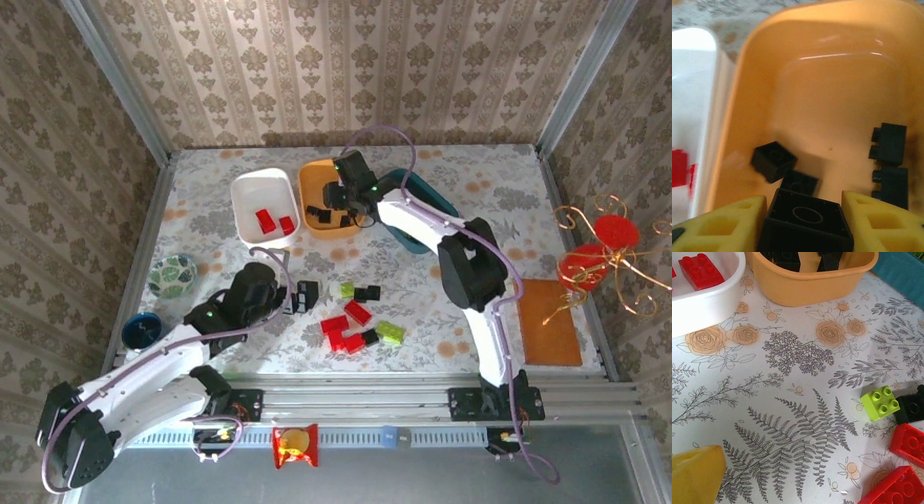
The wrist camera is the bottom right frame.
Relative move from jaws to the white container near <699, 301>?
The move is 11.2 cm to the left, 5.2 cm up and 12.2 cm forward.

